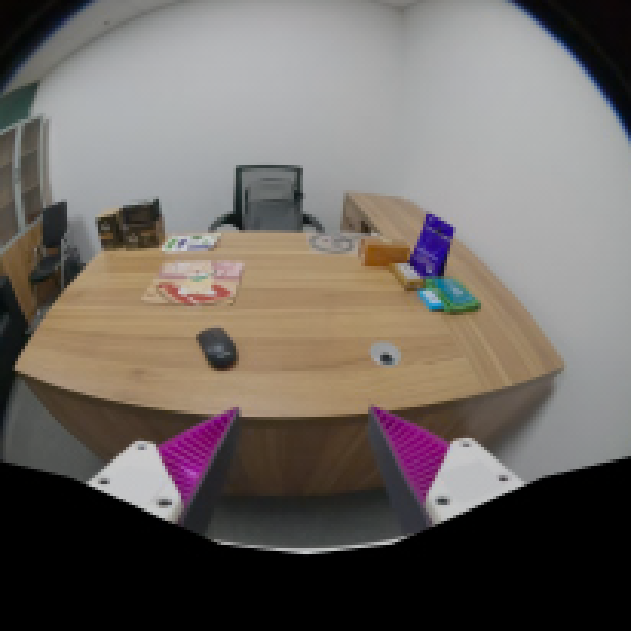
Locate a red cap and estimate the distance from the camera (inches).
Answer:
The camera can't see the red cap from here.
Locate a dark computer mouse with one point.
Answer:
column 215, row 347
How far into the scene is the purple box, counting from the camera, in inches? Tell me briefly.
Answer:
I'd say 30.0 inches.
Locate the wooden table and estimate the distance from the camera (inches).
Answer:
column 301, row 369, 19.4 inches
